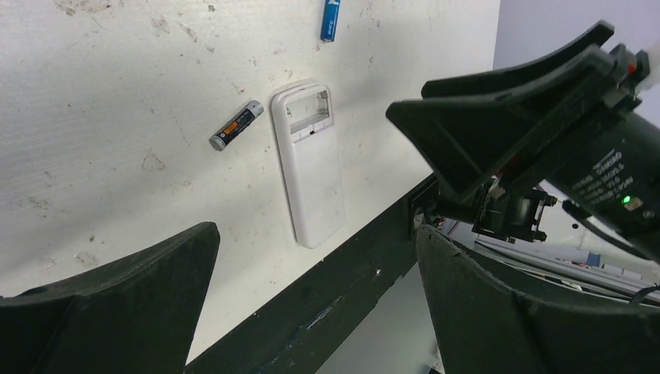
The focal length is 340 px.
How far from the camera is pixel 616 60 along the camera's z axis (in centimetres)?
15.0

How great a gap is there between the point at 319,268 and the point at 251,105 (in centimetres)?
17.9

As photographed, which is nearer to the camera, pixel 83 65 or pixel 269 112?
pixel 83 65

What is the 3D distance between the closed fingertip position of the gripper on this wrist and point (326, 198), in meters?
0.140

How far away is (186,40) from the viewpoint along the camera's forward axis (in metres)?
0.186

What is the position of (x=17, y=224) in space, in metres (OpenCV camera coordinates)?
(-0.138, 0.015, 0.148)

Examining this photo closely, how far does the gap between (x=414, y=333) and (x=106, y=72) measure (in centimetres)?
61.9

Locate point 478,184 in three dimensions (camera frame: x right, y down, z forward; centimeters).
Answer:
(9.0, -0.4, 20.0)

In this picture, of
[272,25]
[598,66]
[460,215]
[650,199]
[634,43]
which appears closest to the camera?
[598,66]

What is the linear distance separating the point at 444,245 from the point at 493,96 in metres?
0.113

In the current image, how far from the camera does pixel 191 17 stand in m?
0.186

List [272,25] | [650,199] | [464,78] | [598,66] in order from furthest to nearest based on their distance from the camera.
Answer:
[464,78], [272,25], [650,199], [598,66]

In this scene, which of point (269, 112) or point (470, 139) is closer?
point (470, 139)

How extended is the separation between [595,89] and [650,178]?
0.066 metres

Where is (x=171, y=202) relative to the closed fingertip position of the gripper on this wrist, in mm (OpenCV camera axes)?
(-88, -10, 51)

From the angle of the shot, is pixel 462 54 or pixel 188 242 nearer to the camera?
pixel 188 242

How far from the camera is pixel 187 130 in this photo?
199 mm

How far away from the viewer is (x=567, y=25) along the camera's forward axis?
0.581 meters

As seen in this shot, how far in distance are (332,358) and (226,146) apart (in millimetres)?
296

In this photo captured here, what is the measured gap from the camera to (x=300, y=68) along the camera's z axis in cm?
25.7

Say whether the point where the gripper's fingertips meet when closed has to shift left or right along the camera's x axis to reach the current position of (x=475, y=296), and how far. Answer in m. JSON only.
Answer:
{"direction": "right", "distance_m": 0.044}

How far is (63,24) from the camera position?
145mm

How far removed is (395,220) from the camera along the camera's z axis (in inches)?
17.48

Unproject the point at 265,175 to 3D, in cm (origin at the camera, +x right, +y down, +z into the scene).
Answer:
(-4.7, -1.2, 25.3)

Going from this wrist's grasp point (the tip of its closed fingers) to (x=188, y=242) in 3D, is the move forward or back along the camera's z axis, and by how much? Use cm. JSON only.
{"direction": "back", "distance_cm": 3.1}

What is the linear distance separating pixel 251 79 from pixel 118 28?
8.1 centimetres

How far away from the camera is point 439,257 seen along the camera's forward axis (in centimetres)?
11.9
